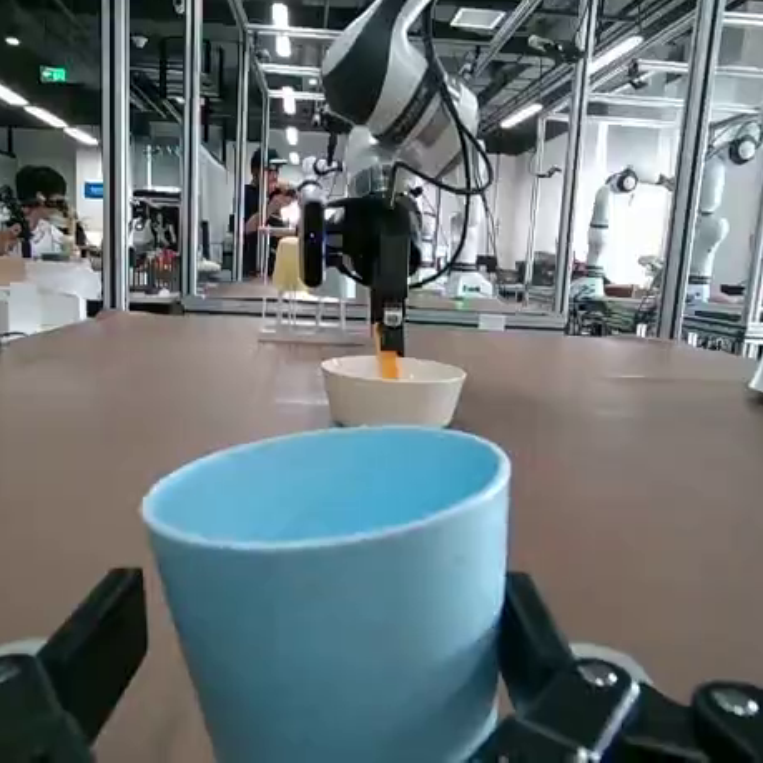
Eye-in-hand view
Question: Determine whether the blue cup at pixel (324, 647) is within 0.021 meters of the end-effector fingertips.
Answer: No

